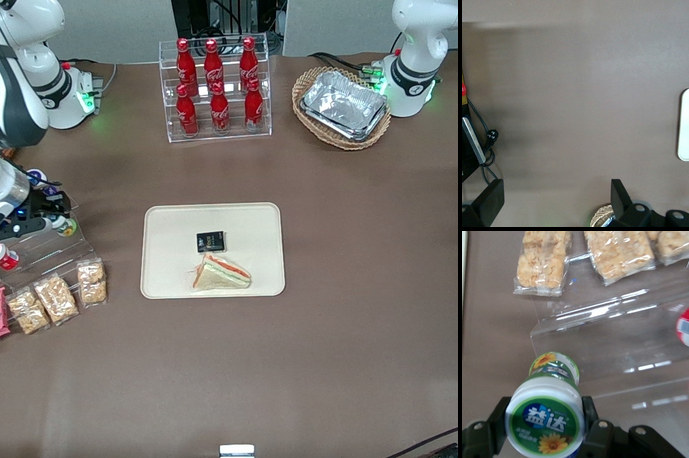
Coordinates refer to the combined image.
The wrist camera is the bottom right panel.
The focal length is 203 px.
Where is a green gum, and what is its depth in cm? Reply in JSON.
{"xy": [546, 419], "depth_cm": 12.9}
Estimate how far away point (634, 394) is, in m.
0.346
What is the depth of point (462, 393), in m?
0.377
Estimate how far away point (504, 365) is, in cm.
35.6
